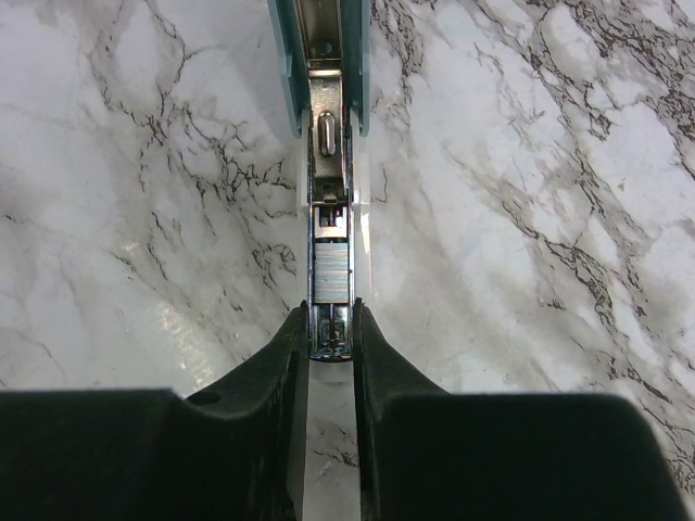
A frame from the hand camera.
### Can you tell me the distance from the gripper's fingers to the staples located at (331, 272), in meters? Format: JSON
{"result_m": 0.017}

